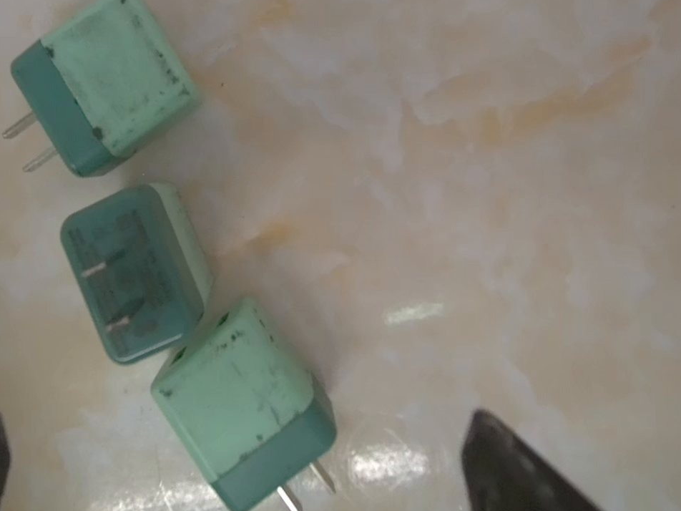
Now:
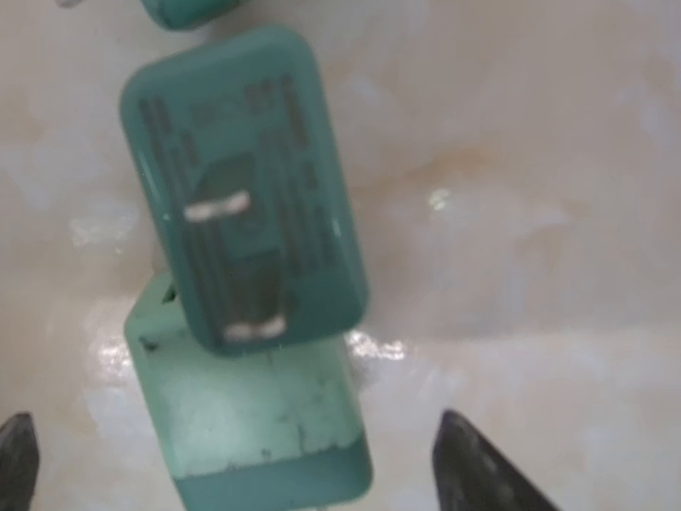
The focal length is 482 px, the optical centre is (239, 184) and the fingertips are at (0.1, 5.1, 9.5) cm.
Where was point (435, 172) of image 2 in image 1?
[264, 240]
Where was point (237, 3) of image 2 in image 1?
[120, 159]
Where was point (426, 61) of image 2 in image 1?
[244, 175]
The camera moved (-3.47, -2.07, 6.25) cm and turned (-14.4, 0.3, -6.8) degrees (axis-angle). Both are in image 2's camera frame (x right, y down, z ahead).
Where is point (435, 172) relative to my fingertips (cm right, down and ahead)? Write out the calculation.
In image 1: (264, 240)
Lens distortion: small
With the camera's turn undone = (264, 240) rotated by (14.4, -0.3, 6.8) degrees = (262, 121)
Parallax in x = 262 - 435 = -173 px
Pixels from centre = 262 - 239 = 23 px
Depth = (focal length * move right - pixels from centre * move ahead) / parallax = (482 * (-3.47) - 23 * 6.25) / (-173) = (-1672.54 - 143.75) / (-173) = -1816.29 / (-173) = 10.5 cm
Right of the camera = (x - centre x) * depth / focal length = (435 - 239) * 10.5 / 482 = 4.3 cm
Down from the camera = (y - centre y) * depth / focal length = (172 - 184) * 10.5 / 482 = -0.3 cm
Offset = (right, down, depth) - fingertips = (4.3, -0.3, 10.5) - (0.1, 5.1, 9.5) = (4.2, -5.4, 1.0) cm
Would closing now pinch that exact spot? no
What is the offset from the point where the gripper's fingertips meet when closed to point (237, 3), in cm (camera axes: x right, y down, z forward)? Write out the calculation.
In image 1: (120, 159)
Lens distortion: small
With the camera's turn undone = (120, 159) rotated by (14.4, -0.3, 6.8) degrees = (123, 18)
Parallax in x = 123 - 237 = -114 px
Pixels from centre = 123 - 239 = -116 px
Depth = (focal length * move right - pixels from centre * move ahead) / parallax = (482 * (-3.47) - (-116) * 6.25) / (-114) = (-1672.54 - (-725)) / (-114) = -947.54 / (-114) = 8.3 cm
Right of the camera: about 0.0 cm
Down from the camera: about -2.9 cm
Offset = (right, down, depth) - fingertips = (0.0, -2.9, 8.3) - (0.1, 5.1, 9.5) = (-0.1, -8.0, -1.2) cm
Would closing now pinch that exact spot? no
